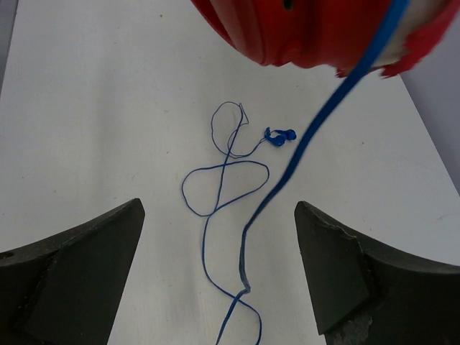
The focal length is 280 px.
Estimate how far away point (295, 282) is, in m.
0.349
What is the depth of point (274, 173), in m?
0.407
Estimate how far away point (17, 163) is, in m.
0.321
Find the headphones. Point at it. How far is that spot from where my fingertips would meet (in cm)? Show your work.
Where the fingertips would meet: pixel (218, 208), depth ≈ 14.9 cm
Headphones: pixel (288, 134), depth ≈ 43.2 cm
Ahead = object depth - fingertip depth = 43.2 - 14.9 = 28.3 cm
Right of the fingertips ≈ 9.6 cm
Down from the fingertips ≈ -8.1 cm
Straight-line distance = sqrt(ahead^2 + right^2 + down^2) = sqrt(28.3^2 + 9.6^2 + (-8.1)^2) = 31.0 cm
